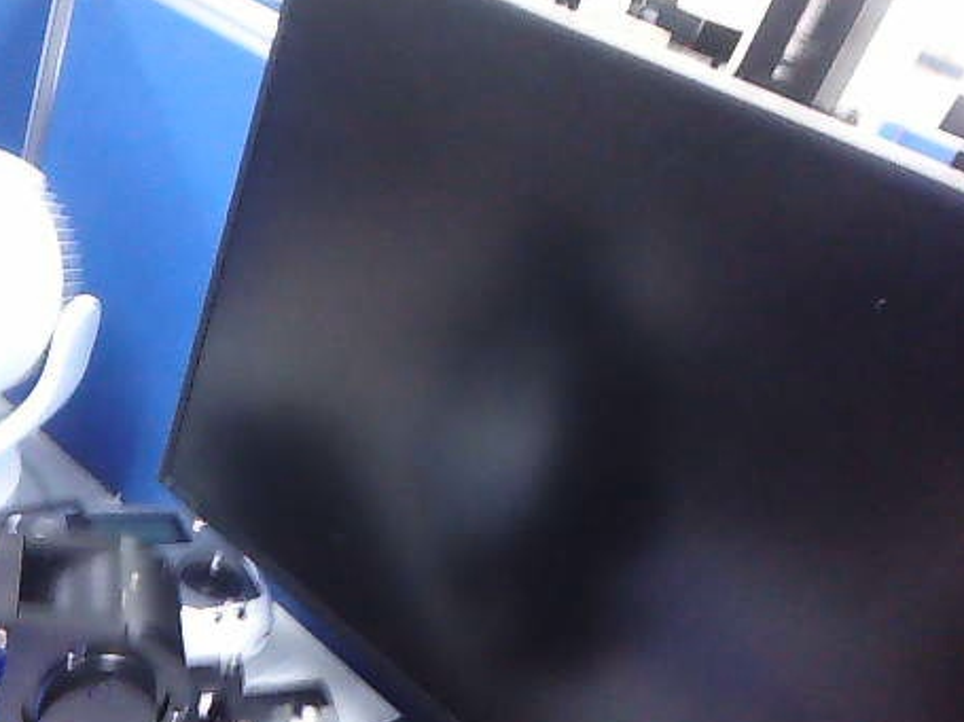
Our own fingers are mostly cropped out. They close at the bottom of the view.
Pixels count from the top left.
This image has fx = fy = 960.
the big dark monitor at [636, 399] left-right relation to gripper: right
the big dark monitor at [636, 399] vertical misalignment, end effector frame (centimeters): 15.6 down
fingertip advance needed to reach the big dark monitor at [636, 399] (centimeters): 28.3
